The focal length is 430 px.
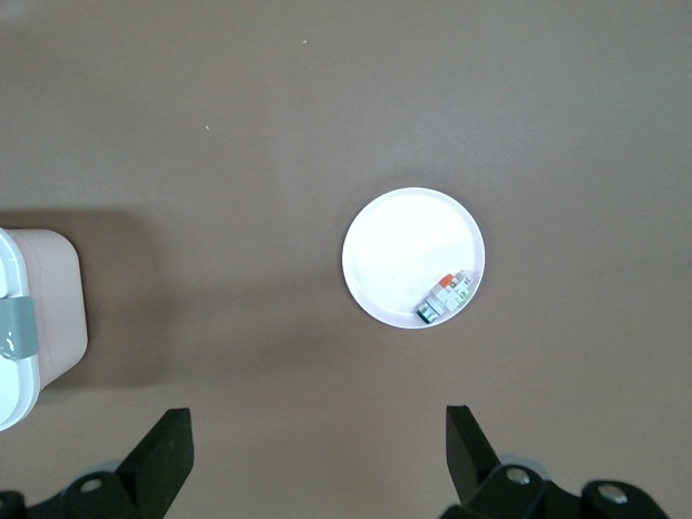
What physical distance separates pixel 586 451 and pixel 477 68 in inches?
21.44

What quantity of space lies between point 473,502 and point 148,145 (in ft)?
1.947

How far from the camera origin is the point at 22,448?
0.635m

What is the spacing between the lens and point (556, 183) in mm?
555

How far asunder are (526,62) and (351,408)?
1.679 ft

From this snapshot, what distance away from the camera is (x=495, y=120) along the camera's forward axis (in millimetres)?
548

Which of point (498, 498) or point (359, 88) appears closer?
point (498, 498)

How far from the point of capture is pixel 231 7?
542 mm

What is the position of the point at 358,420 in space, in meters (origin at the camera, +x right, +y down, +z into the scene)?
(0.017, 0.227, 0.608)

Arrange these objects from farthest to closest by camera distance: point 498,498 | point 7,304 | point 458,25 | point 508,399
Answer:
1. point 508,399
2. point 458,25
3. point 7,304
4. point 498,498

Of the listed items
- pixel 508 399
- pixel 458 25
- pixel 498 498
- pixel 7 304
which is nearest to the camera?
pixel 498 498

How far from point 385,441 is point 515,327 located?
0.242m

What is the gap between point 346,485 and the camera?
0.622 meters

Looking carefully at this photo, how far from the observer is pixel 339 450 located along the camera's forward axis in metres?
0.615

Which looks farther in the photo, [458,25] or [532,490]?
[458,25]

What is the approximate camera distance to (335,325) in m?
0.591

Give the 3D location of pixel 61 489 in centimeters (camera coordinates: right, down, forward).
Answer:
(-42.3, 34.3, 64.0)

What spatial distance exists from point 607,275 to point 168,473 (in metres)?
0.596

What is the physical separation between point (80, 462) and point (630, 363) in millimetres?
798

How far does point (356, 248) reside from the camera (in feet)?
1.880

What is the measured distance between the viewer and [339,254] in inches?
22.79

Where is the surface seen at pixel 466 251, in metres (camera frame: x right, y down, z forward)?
(0.158, -0.011, 0.568)

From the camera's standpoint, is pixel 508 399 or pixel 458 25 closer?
pixel 458 25
